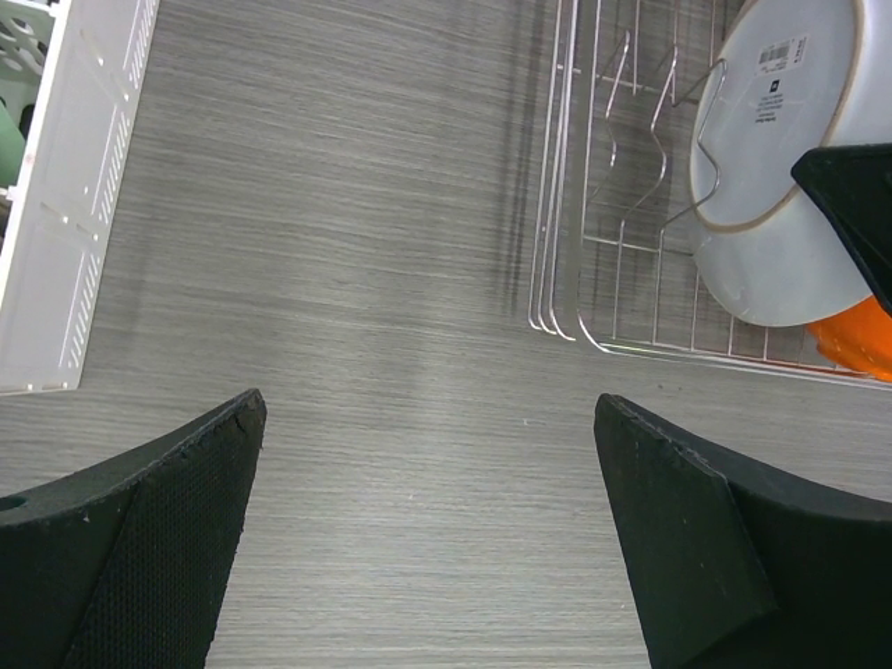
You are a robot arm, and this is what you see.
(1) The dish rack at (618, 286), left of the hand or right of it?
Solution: Right.
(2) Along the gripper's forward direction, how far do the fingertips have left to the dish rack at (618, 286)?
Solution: 18.6cm.
